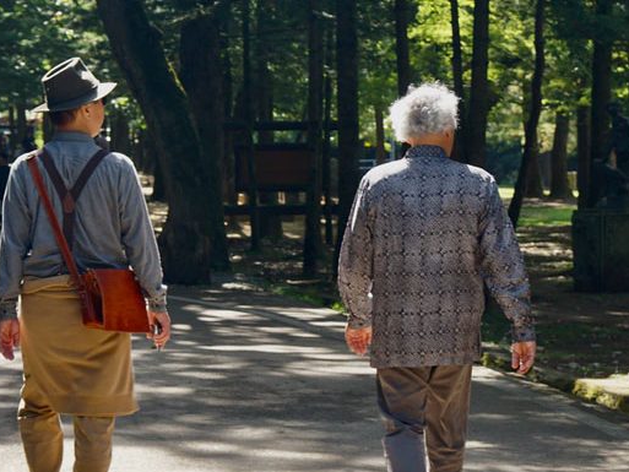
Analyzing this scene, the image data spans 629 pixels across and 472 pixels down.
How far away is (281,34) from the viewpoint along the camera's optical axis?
103ft

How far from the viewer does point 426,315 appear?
6.52 meters

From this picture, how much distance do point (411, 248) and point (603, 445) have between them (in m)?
3.41

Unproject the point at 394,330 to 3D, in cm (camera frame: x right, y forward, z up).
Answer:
(31, 654, -37)

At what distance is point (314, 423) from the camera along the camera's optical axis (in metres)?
9.88

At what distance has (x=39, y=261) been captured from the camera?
6.46 metres

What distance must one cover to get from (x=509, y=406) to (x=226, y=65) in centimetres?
2323

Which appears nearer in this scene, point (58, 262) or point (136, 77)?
point (58, 262)

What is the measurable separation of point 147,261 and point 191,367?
19.2 ft

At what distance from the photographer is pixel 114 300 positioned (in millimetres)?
6381

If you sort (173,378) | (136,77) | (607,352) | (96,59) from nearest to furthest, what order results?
(173,378) < (607,352) < (136,77) < (96,59)

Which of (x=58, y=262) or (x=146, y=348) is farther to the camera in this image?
(x=146, y=348)

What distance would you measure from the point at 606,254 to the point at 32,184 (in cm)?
1596

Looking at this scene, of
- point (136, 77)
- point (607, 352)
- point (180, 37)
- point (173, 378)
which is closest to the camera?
point (173, 378)

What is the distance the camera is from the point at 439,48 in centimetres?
3905

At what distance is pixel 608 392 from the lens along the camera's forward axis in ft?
37.3

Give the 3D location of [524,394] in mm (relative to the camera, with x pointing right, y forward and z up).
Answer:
(1441, 11537, -1088)

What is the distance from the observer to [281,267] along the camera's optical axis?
25.7 meters

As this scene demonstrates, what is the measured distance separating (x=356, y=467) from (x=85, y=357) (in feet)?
7.60

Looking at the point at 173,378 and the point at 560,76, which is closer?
the point at 173,378

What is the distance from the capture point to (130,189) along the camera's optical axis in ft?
21.5

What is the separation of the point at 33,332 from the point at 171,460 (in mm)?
2167

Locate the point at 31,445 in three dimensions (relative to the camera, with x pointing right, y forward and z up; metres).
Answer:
(-1.14, 6.69, -0.84)
